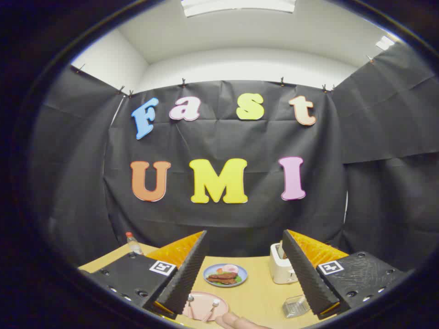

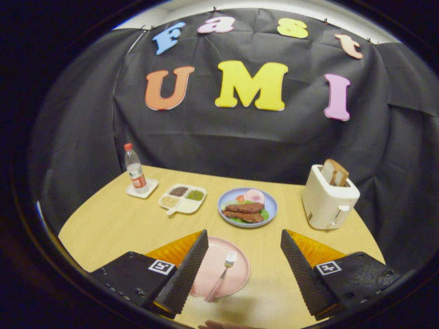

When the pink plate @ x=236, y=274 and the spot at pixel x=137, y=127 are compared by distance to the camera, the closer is the pink plate @ x=236, y=274.
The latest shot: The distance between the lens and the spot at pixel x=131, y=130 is 33 in.
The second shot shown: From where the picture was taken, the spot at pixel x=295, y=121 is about 25 in away.
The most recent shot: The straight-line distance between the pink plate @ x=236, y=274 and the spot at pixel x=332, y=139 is 32 in.
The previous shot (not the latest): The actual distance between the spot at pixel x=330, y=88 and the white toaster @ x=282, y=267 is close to 60 in.
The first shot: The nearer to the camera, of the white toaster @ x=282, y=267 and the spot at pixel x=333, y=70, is the white toaster @ x=282, y=267.
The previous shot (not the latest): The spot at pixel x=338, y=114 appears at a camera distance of 30 in.
